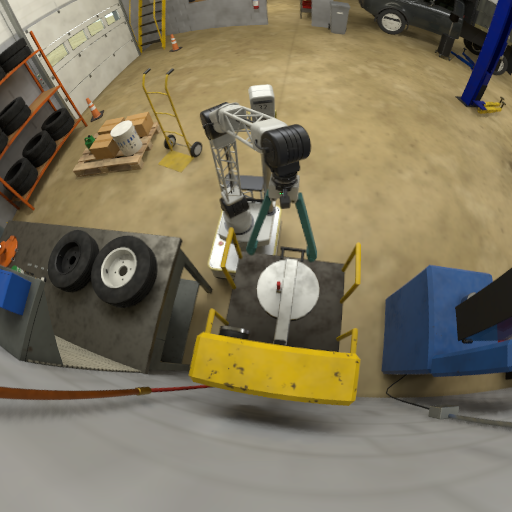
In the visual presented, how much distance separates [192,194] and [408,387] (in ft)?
9.185

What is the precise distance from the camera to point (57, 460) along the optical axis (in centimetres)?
17.0

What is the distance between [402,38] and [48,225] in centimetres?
891.9

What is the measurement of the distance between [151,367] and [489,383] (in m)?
2.895

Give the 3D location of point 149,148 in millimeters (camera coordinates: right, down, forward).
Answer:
(-1415, -1429, 3070)

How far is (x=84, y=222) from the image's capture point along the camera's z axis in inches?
106.91

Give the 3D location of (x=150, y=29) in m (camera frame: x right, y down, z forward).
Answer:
(-3.036, -6.519, 5.061)

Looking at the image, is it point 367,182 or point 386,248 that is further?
point 367,182

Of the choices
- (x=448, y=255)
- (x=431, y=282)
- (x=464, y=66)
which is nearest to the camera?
(x=431, y=282)

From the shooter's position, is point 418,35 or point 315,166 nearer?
point 315,166

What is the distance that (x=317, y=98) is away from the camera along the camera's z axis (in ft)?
10.838

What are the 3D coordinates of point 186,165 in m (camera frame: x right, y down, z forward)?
(-0.822, -1.070, 2.886)

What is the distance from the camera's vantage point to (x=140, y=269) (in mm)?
1235

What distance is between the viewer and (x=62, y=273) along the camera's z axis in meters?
1.279

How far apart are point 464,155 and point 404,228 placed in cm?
194.4

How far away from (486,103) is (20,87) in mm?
8545

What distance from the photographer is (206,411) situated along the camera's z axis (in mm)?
694

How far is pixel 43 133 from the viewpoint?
2.881m

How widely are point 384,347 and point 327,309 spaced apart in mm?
977

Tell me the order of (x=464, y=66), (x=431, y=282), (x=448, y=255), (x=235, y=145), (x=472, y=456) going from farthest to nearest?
(x=464, y=66) > (x=448, y=255) > (x=431, y=282) > (x=235, y=145) > (x=472, y=456)

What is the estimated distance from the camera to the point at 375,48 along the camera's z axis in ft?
13.968

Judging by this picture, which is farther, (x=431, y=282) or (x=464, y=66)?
(x=464, y=66)

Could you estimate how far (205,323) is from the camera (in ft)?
6.946
